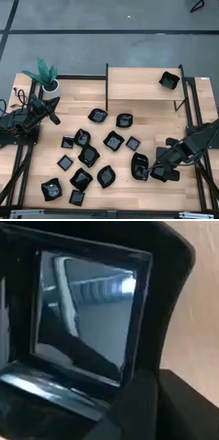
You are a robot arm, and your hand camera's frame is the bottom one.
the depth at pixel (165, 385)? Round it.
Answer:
9 cm.
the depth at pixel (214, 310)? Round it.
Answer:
16 cm.
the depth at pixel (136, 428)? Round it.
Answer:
7 cm.
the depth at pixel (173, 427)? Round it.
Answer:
8 cm.
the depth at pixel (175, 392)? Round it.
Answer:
9 cm.
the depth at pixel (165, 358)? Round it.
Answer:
17 cm.
